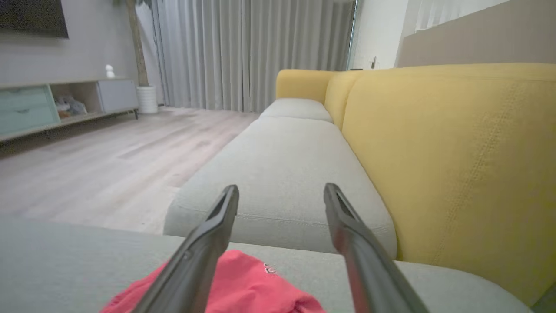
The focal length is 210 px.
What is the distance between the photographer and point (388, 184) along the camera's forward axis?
1.965 ft

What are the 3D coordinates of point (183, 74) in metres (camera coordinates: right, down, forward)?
(-1.514, -1.590, 3.389)

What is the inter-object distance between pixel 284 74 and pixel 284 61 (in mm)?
821

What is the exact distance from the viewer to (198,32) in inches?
123.39

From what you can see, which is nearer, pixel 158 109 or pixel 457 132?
pixel 457 132

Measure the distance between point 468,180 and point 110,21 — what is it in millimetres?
3634

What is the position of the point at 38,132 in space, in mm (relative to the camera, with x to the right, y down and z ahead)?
(-2297, -396, 1933)

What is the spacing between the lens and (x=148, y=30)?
3086 millimetres

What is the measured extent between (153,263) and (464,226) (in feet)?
1.704

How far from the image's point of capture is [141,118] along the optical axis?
2.714 metres

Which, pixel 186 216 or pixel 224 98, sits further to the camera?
pixel 224 98

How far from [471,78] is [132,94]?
3.069 m

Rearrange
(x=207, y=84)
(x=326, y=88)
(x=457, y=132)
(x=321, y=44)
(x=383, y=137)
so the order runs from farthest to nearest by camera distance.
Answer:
1. (x=207, y=84)
2. (x=321, y=44)
3. (x=326, y=88)
4. (x=383, y=137)
5. (x=457, y=132)

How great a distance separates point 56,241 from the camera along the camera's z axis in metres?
0.324

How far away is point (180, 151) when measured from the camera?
1.727m

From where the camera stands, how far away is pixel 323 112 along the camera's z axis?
174.2 centimetres

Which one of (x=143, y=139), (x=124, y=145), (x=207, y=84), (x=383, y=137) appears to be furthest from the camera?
(x=207, y=84)

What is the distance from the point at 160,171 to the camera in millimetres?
1390

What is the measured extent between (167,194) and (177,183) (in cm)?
13.0

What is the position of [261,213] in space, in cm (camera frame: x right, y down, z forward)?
(-3.7, 8.9, 48.1)

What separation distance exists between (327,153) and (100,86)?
8.213ft

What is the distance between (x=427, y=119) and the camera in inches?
18.21

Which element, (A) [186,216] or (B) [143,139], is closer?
(A) [186,216]
